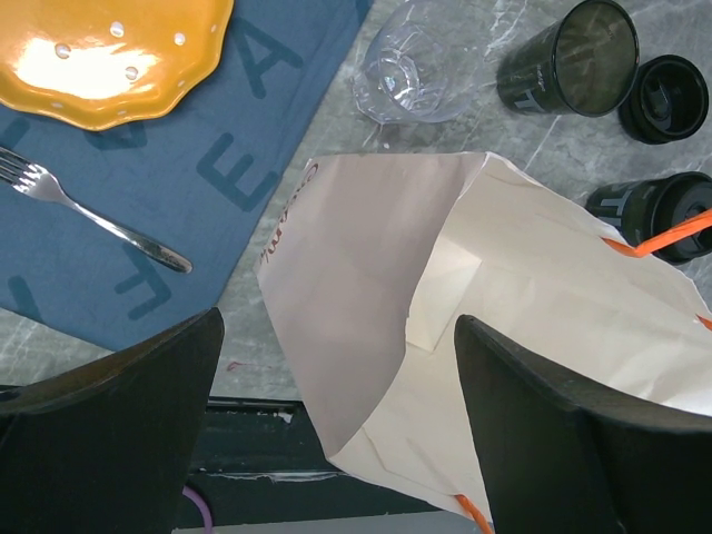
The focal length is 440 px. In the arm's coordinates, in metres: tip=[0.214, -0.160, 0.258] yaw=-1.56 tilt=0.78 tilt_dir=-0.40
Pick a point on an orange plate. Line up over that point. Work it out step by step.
Orange plate: at (90, 63)
Where the gripper would land: (246, 241)
Offset right in the picture ≈ -0.107 m
Offset up in the picture ≈ 0.132 m
Picture right, in the arm's axes = (cos(yaw), sin(yaw)) = (cos(-1.56), sin(-1.56)) = (0.011, -1.000)
Picture up, in the arm's axes = (-sin(yaw), cos(yaw)) = (1.000, 0.011)
Move = offset right × picture right + offset up × picture up = -0.107 × (0.011, -1.000) + 0.132 × (1.000, 0.011) = (0.131, 0.108) m
New position = tip + move = (0.214, -0.160) + (0.131, 0.108) = (0.345, -0.052) m
Distance to move = √(0.131² + 0.108²) = 0.170 m
Lined up to begin with (within 0.02 m)? 0.170 ≥ 0.02, so no
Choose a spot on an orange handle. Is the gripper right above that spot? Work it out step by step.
Orange handle: at (701, 221)
Where the gripper would land: (246, 241)
Offset right in the picture ≈ 0.109 m
Offset up in the picture ≈ 0.035 m
Picture right, in the arm's axes = (cos(yaw), sin(yaw)) = (cos(-1.56), sin(-1.56)) = (0.011, -1.000)
Picture up, in the arm's axes = (-sin(yaw), cos(yaw)) = (1.000, 0.011)
Move = offset right × picture right + offset up × picture up = 0.109 × (0.011, -1.000) + 0.035 × (1.000, 0.011) = (0.036, -0.109) m
New position = tip + move = (0.214, -0.160) + (0.036, -0.109) = (0.250, -0.269) m
Distance to move = √(0.036² + (-0.109)²) = 0.115 m
Lined up (within 0.02 m)? 0.115 ≥ 0.02, so no
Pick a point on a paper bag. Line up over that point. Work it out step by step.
Paper bag: at (389, 245)
Where the gripper would land: (246, 241)
Offset right in the picture ≈ 0.030 m
Offset up in the picture ≈ 0.022 m
Picture right, in the arm's axes = (cos(yaw), sin(yaw)) = (cos(-1.56), sin(-1.56)) = (0.011, -1.000)
Picture up, in the arm's axes = (-sin(yaw), cos(yaw)) = (1.000, 0.011)
Move = offset right × picture right + offset up × picture up = 0.030 × (0.011, -1.000) + 0.022 × (1.000, 0.011) = (0.022, -0.030) m
New position = tip + move = (0.214, -0.160) + (0.022, -0.030) = (0.236, -0.190) m
Distance to move = √(0.022² + (-0.030)²) = 0.037 m
Lined up to begin with (within 0.02 m)? 0.037 ≥ 0.02, so no
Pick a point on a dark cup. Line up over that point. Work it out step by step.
Dark cup: at (576, 67)
Where the gripper would land: (246, 241)
Offset right in the picture ≈ 0.303 m
Offset up in the picture ≈ 0.161 m
Picture right, in the arm's axes = (cos(yaw), sin(yaw)) = (cos(-1.56), sin(-1.56)) = (0.011, -1.000)
Picture up, in the arm's axes = (-sin(yaw), cos(yaw)) = (1.000, 0.011)
Move = offset right × picture right + offset up × picture up = 0.303 × (0.011, -1.000) + 0.161 × (1.000, 0.011) = (0.164, -0.301) m
New position = tip + move = (0.214, -0.160) + (0.164, -0.301) = (0.378, -0.461) m
Distance to move = √(0.164² + (-0.301)²) = 0.343 m
Lined up to begin with (within 0.02 m)? 0.343 ≥ 0.02, so no
